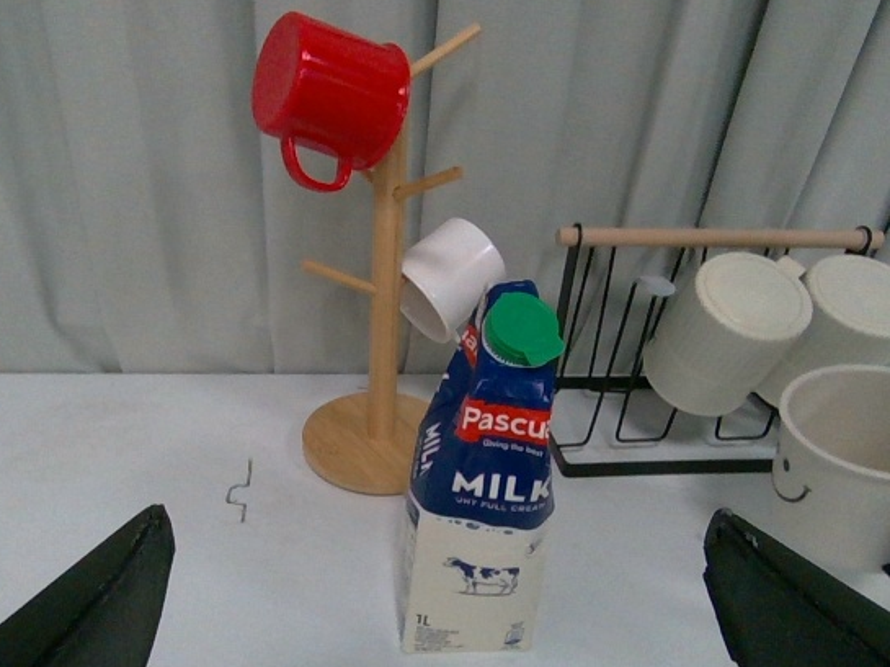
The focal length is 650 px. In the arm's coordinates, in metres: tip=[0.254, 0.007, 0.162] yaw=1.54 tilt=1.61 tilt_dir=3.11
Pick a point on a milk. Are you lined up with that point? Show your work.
Milk: pixel (479, 465)
Spot straight below the gripper: below the image
Offset right in the image ≈ 0.044 m
Offset up in the image ≈ 0.154 m
Image right, in the arm's axes = (cos(yaw), sin(yaw)) = (cos(1.54), sin(1.54)) = (0.031, 1.000)
Image up, in the arm's axes = (-sin(yaw), cos(yaw)) = (-1.000, 0.031)
Move = offset right × image right + offset up × image up = 0.044 × (0.031, 1.000) + 0.154 × (-1.000, 0.031) = (-0.153, 0.049) m
Goal = tip + move = (0.254, 0.007) + (-0.153, 0.049) = (0.101, 0.056) m
Distance to move = √((-0.153)² + 0.049²) = 0.161 m
Lined up (within 0.02 m)? 0.161 ≥ 0.02, so no
